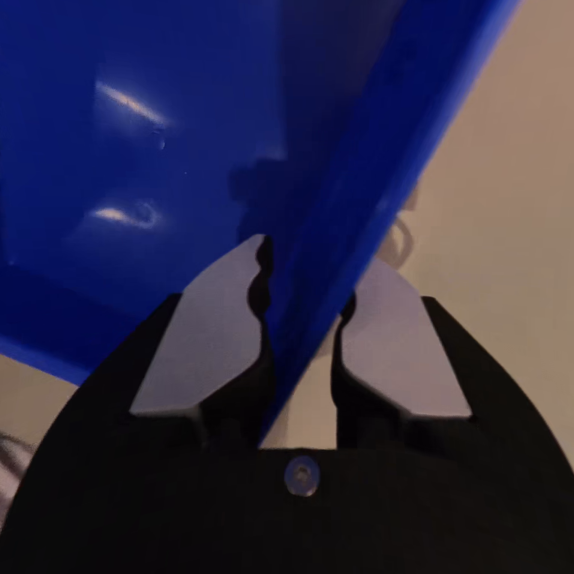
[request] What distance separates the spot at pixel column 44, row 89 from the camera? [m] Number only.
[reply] 0.162
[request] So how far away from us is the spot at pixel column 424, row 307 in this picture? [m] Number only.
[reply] 0.087
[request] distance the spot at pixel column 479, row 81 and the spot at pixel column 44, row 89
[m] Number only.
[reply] 0.219
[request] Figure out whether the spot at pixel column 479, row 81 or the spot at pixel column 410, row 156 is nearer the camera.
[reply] spot at pixel column 410, row 156
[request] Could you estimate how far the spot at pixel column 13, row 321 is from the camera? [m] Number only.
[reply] 0.201
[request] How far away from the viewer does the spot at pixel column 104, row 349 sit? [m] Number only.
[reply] 0.208
